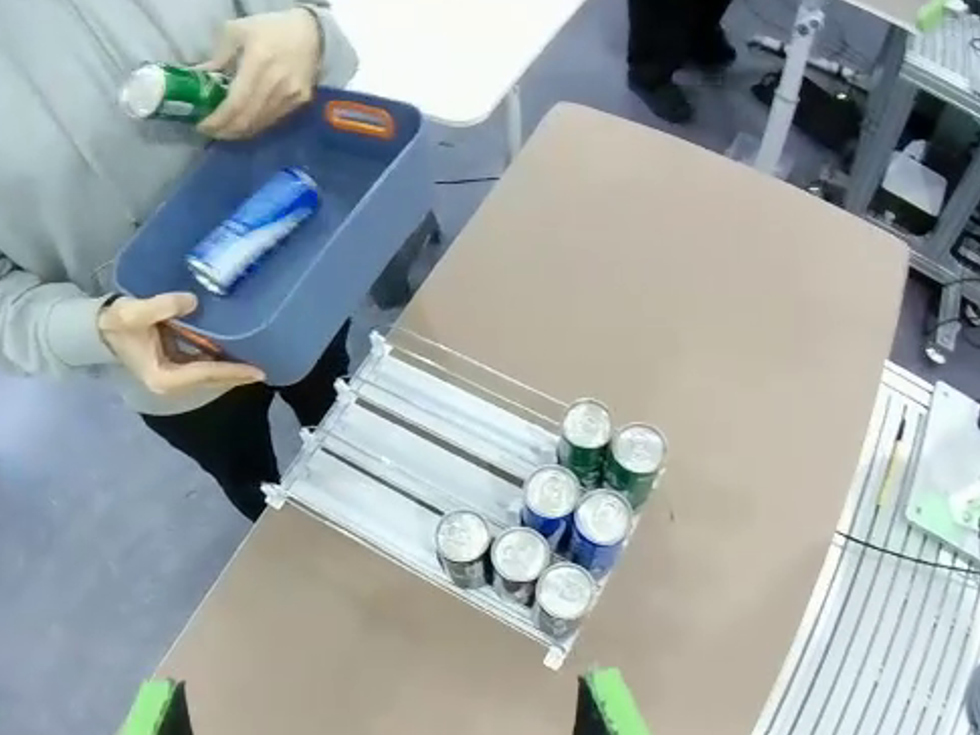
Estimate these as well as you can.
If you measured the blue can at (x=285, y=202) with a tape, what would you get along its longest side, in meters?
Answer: 0.146 meters, roughly.
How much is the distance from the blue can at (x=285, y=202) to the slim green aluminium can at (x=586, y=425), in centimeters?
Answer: The distance is about 35.4 centimeters.
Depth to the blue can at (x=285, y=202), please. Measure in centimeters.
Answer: Roughly 65.9 centimeters from the viewpoint.
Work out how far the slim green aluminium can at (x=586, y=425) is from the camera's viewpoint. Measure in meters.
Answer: The slim green aluminium can at (x=586, y=425) sits about 0.664 meters away.
